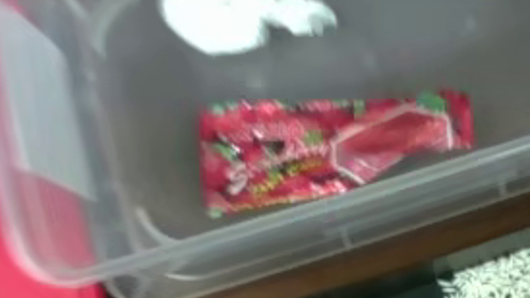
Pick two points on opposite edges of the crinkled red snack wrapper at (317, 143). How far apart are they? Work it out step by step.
Physical span ≈ 13.4 cm
Edges: (203, 162), (468, 118)
Apparent span = √((468 − 203)² + (162 − 118)²) = 269 px
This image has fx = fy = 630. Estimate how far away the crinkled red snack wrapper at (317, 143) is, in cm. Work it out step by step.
Distance from the camera = focal length × physical span / apparent span = 630 × 13.4 / 269 = 31.4 cm
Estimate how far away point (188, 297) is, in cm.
30.9
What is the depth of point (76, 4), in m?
0.338
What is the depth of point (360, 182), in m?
0.311
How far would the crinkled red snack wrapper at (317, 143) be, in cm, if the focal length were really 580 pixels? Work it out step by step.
Distance from the camera = focal length × physical span / apparent span = 580 × 13.4 / 269 = 28.9 cm
